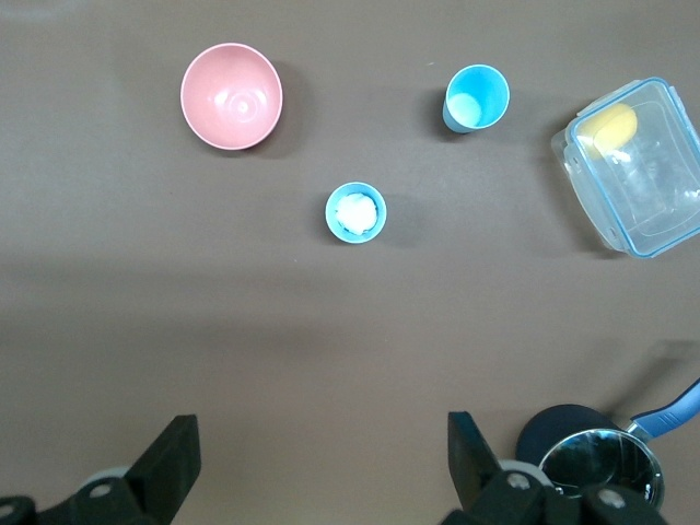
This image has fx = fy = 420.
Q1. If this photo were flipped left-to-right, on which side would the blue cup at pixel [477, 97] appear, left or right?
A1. left

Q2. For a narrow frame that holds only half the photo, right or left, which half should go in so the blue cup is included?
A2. right

